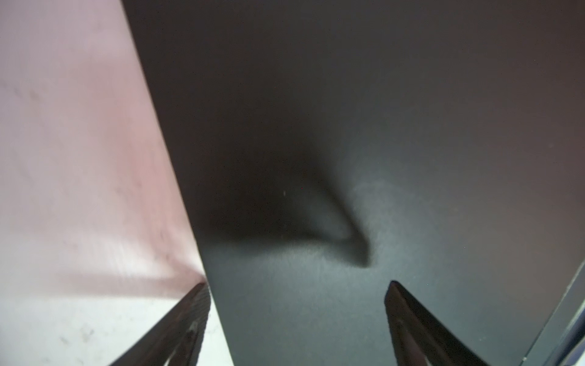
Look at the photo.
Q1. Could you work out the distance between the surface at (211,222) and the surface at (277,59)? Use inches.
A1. Around 2.4 inches

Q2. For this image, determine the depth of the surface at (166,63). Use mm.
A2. Around 61 millimetres

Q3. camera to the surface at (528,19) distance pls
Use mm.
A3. Around 71 millimetres

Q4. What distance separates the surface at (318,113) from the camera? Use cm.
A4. Around 7.3 centimetres

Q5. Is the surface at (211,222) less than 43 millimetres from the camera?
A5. No

